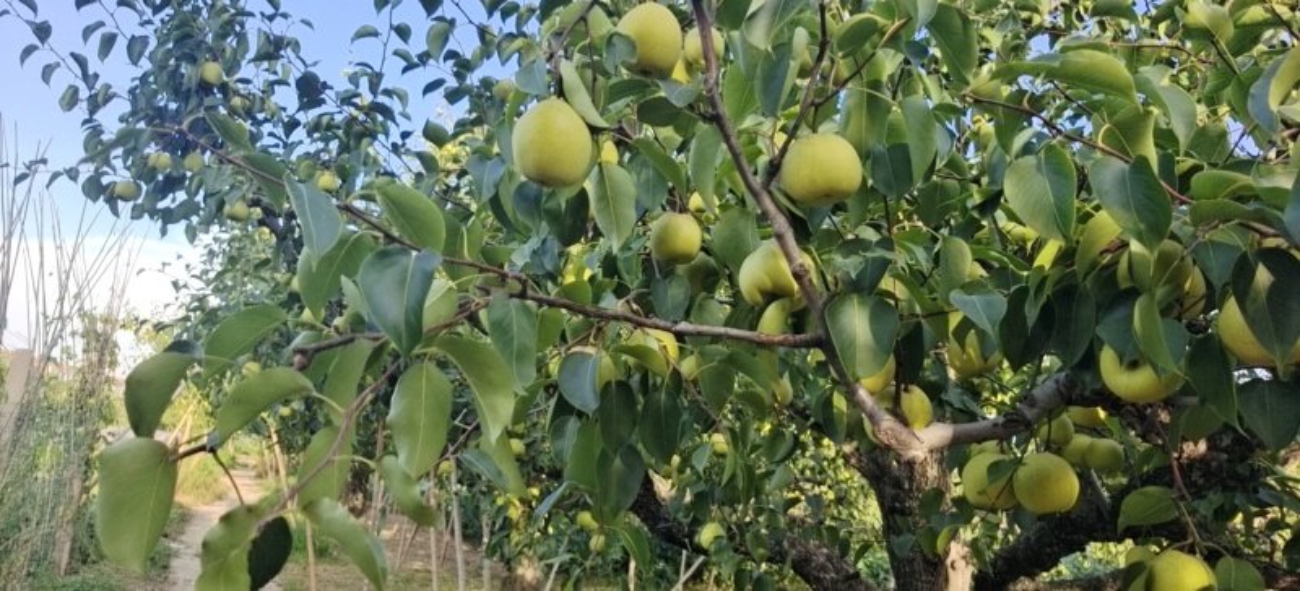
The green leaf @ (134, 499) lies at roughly 91.0 centimeters from the camera.
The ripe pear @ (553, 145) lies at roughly 113.9 centimeters from the camera.
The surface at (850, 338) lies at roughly 121.0 centimeters from the camera.
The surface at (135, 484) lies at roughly 90.9 centimeters from the camera.
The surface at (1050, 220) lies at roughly 115.1 centimeters from the camera.
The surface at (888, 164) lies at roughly 133.5 centimeters from the camera.
